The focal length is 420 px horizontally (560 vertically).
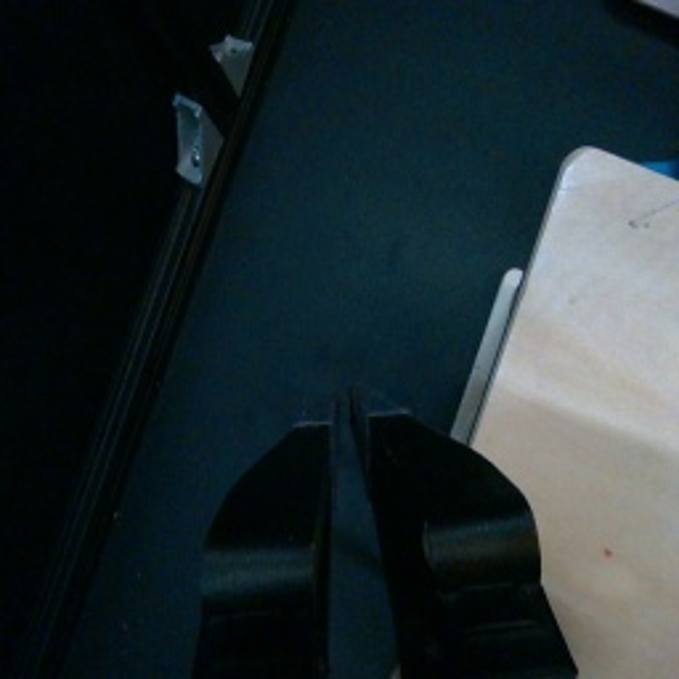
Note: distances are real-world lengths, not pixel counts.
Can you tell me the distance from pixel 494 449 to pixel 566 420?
0.022m

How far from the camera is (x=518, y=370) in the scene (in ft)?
0.411

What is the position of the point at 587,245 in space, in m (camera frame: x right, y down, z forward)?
(0.076, -0.022, 0.126)

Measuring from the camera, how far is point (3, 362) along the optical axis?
9.21 inches

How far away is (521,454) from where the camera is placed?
0.123 metres

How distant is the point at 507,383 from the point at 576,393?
0.78 inches

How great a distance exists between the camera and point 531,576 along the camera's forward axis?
0.235 feet

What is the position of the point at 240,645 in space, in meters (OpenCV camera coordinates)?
(-0.016, 0.037, 0.067)

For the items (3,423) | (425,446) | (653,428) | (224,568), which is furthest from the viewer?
(3,423)

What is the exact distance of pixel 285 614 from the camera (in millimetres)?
70

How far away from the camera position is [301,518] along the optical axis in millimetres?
76

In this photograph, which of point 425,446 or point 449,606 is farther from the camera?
point 425,446

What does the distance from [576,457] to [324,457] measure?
0.077 m

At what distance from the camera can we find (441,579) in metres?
0.071

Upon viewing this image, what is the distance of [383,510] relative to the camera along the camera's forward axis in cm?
11.6

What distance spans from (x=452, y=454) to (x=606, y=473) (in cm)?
6.0

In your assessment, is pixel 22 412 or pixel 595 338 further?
pixel 22 412

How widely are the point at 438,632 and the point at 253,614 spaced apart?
0.105 feet

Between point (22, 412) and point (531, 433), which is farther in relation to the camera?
point (22, 412)

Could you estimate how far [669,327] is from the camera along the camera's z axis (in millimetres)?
120

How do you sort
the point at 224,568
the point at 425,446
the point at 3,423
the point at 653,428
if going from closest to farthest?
the point at 224,568, the point at 425,446, the point at 653,428, the point at 3,423

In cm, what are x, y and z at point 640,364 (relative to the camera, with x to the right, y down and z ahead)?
(8.8, 0.5, 12.0)
